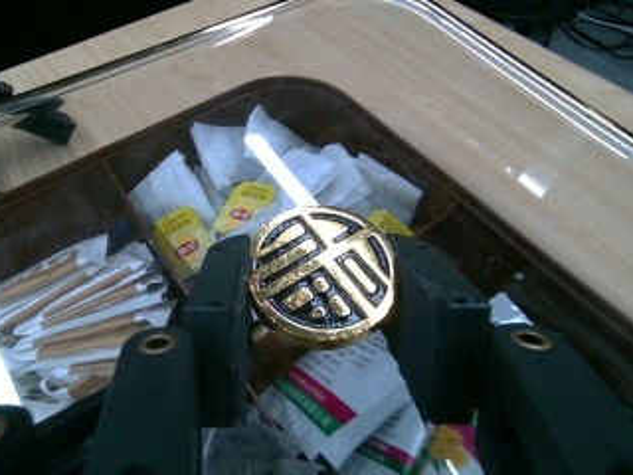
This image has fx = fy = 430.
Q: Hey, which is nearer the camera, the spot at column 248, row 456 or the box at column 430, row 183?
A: spot at column 248, row 456
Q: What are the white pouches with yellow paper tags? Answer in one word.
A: Teabags
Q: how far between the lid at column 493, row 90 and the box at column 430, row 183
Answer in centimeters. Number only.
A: 17.7
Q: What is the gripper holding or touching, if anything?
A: It is holding a round gold and black knob on a clear lid.
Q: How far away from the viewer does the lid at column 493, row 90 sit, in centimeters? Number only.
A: 34.3
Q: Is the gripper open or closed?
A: The gripper is closed around an object.
